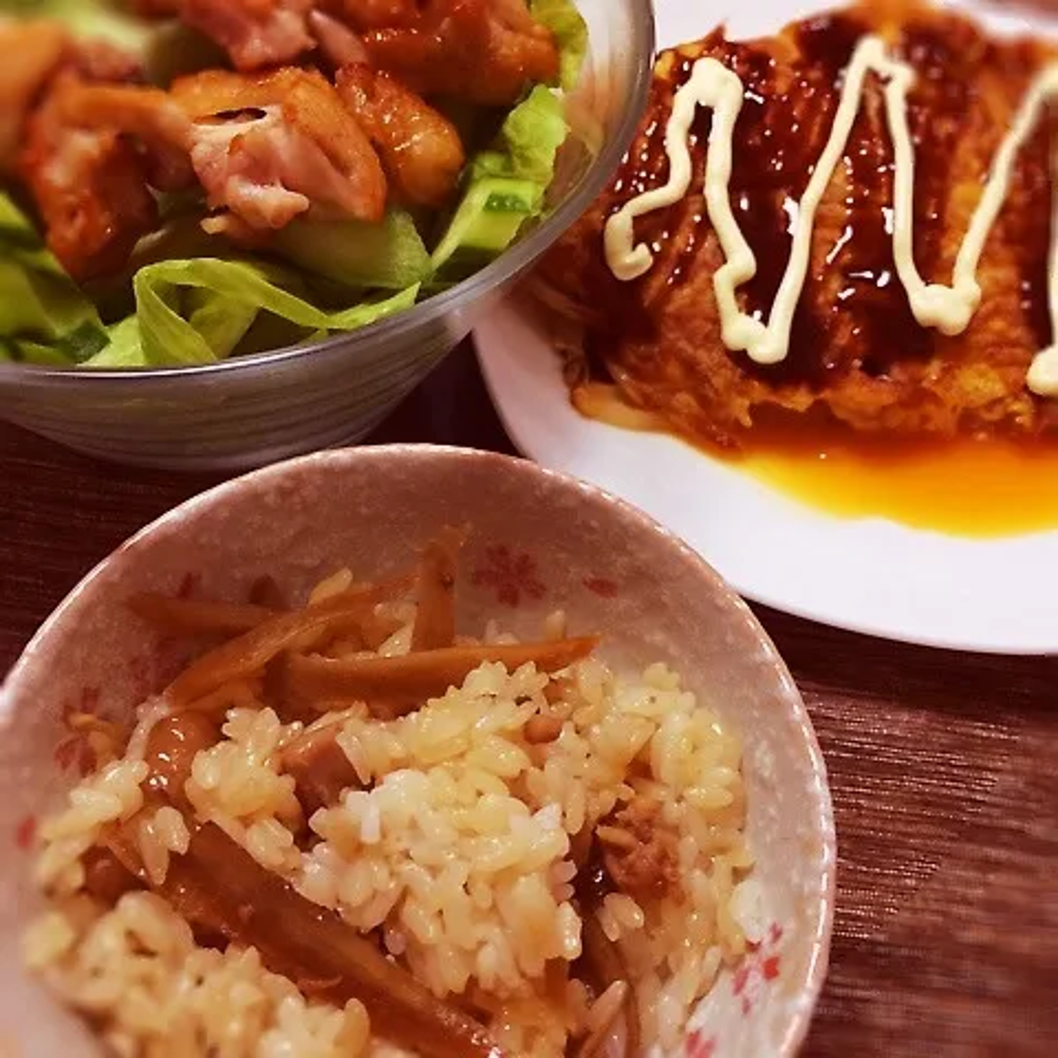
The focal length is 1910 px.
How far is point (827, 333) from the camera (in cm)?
42.2
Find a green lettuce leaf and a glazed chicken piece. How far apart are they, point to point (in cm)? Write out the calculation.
Green lettuce leaf: pixel (221, 311), depth ≈ 33.7 cm
Glazed chicken piece: pixel (91, 162), depth ≈ 33.4 cm
Gap in the image plane ≈ 3.4 cm
Depth gap = 33.7 - 33.4 = 0.3 cm
Total distance = √(gap in the image plane² + depth gap²) = √(3.4² + 0.3²) = 3.4 cm
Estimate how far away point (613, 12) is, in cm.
37.0
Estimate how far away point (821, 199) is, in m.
0.43
